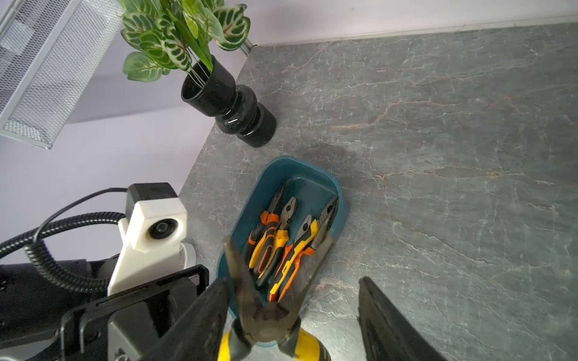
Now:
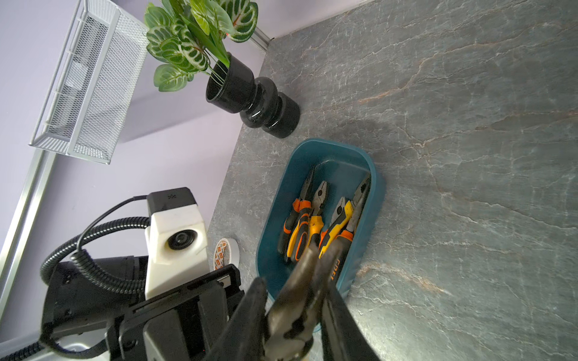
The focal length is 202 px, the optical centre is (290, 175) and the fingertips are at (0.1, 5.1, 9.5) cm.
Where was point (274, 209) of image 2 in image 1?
[241, 219]
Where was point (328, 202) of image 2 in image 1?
[295, 217]
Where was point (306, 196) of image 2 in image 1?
[275, 209]
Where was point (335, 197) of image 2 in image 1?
[302, 214]
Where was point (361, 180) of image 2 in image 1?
[328, 202]
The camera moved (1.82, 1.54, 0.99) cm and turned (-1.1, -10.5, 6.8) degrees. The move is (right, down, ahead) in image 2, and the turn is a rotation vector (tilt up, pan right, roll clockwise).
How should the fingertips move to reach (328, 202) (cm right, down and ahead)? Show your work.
In image 1: (295, 217)
Lens distortion: small
Corrected for the turn = (295, 217) rotated by (1.1, 10.5, -6.8) degrees = (337, 211)
Shift in x = 337 − 328 = 9 px, too small to triangulate
Depth ≈ 34.9 cm
Right of the camera ≈ 6.5 cm
Down from the camera ≈ 4.3 cm
From the fingertips = (right, down, depth) − fingertips = (6.5, 4.3, 34.9) − (0.1, 5.1, 9.5) = (6.4, -0.8, 25.4) cm
Between the fingers? no
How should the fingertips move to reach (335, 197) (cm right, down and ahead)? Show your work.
In image 1: (302, 214)
Lens distortion: small, but non-square pixels can throw off triangulation
Depth ≈ 34.1 cm
Right of the camera ≈ 7.7 cm
Down from the camera ≈ 3.5 cm
From the fingertips = (right, down, depth) − fingertips = (7.7, 3.5, 34.1) − (0.1, 5.1, 9.5) = (7.6, -1.6, 24.6) cm
Between the fingers? no
